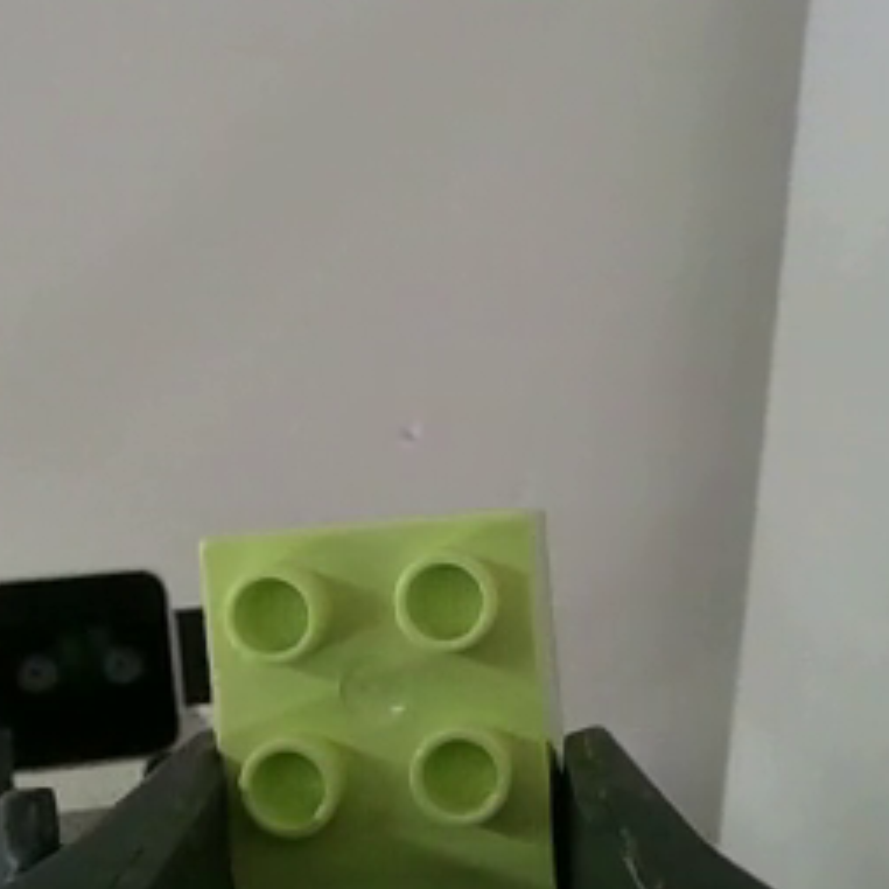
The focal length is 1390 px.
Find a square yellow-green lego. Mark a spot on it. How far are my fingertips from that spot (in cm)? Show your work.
Where the fingertips would meet: pixel (409, 752), depth ≈ 14.9 cm
Square yellow-green lego: pixel (386, 649), depth ≈ 12.6 cm
Forward = object depth − fingertip depth = 12.6 − 14.9 = -2.3 cm
Right of the fingertips ≈ -0.1 cm
Down from the fingertips ≈ -1.2 cm
Straight-line distance = √(forward² + right² + down²) = √((-2.3)² + (-0.1)² + (-1.2)²) = 2.6 cm
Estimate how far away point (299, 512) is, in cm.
69.8
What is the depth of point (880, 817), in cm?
48.9
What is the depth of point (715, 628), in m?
0.730
